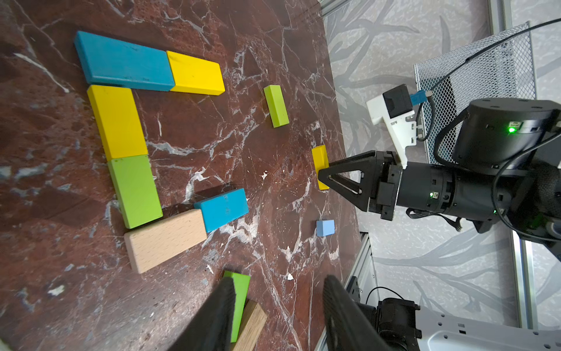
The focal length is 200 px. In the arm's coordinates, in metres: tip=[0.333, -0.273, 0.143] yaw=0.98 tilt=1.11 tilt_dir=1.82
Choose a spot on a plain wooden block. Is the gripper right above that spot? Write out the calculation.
Plain wooden block: pixel (160, 240)
Where the gripper would land: (167, 263)
Offset right in the image ~ -0.008 m
Offset up in the image ~ 0.017 m
Image right, in the arm's axes = (cos(yaw), sin(yaw)) = (cos(0.98), sin(0.98)) = (0.557, 0.830)
Image up, in the arm's axes = (-sin(yaw), cos(yaw)) = (-0.830, 0.557)
Move = offset right * image right + offset up * image up = -0.008 * (0.557, 0.830) + 0.017 * (-0.830, 0.557) = (-0.019, 0.003) m
New position = tip + move = (0.333, -0.273) + (-0.019, 0.003) = (0.314, -0.270) m
Length of the move = sqrt((-0.019)**2 + 0.003**2) = 0.019 m
Lined up (within 0.02 m)? 0.019 < 0.02, so yes
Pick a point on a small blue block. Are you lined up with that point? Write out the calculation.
Small blue block: pixel (225, 207)
Where the gripper would land: (167, 263)
Offset right in the image ~ 0.053 m
Offset up in the image ~ 0.046 m
Image right, in the arm's axes = (cos(yaw), sin(yaw)) = (cos(0.98), sin(0.98)) = (0.557, 0.830)
Image up, in the arm's axes = (-sin(yaw), cos(yaw)) = (-0.830, 0.557)
Move = offset right * image right + offset up * image up = 0.053 * (0.557, 0.830) + 0.046 * (-0.830, 0.557) = (-0.009, 0.070) m
New position = tip + move = (0.333, -0.273) + (-0.009, 0.070) = (0.324, -0.203) m
Length of the move = sqrt((-0.009)**2 + 0.070**2) = 0.071 m
Lined up (within 0.02 m)? 0.071 >= 0.02, so no
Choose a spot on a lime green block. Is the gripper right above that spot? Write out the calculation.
Lime green block: pixel (240, 279)
Where the gripper would land: (167, 263)
Offset right in the image ~ 0.082 m
Offset up in the image ~ -0.026 m
Image right, in the arm's axes = (cos(yaw), sin(yaw)) = (cos(0.98), sin(0.98)) = (0.557, 0.830)
Image up, in the arm's axes = (-sin(yaw), cos(yaw)) = (-0.830, 0.557)
Move = offset right * image right + offset up * image up = 0.082 * (0.557, 0.830) + (-0.026) * (-0.830, 0.557) = (0.067, 0.054) m
New position = tip + move = (0.333, -0.273) + (0.067, 0.054) = (0.400, -0.219) m
Length of the move = sqrt(0.067**2 + 0.054**2) = 0.086 m
Lined up (within 0.02 m)? 0.086 >= 0.02, so no
